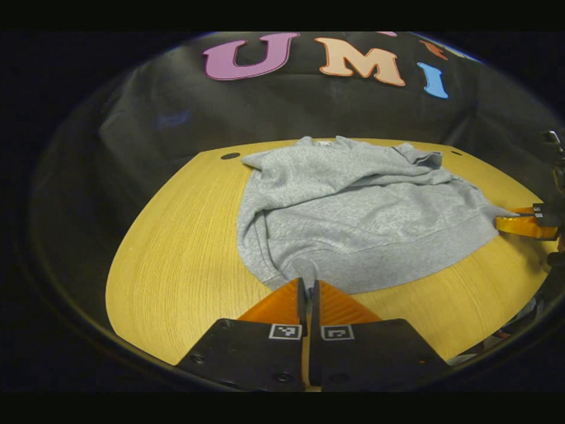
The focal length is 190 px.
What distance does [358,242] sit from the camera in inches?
7.02

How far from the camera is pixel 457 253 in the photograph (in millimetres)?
142

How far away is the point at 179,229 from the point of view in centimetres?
24.5

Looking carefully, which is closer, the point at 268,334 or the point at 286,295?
the point at 268,334

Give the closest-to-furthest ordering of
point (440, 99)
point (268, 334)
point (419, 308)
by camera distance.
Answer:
point (268, 334) < point (419, 308) < point (440, 99)

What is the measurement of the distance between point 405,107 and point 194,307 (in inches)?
34.18

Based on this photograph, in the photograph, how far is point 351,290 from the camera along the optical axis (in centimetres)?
14.2

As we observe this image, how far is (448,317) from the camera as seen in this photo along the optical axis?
90 mm

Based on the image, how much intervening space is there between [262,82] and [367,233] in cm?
69.2

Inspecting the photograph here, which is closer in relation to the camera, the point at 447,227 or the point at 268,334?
the point at 268,334

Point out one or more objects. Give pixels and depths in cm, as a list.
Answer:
- grey sweatshirt (359, 212): 22.0 cm
- round wooden table (183, 253): 20.4 cm

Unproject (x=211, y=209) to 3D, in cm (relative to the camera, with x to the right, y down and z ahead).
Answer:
(-11.3, -0.5, 28.3)

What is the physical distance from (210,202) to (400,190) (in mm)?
314

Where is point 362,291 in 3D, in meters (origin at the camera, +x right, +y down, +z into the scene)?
(0.068, 0.079, 0.140)

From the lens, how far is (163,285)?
164 mm

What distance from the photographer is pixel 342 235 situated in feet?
0.607

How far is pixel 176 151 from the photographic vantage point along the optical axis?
618mm

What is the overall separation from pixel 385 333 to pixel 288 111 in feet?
2.431
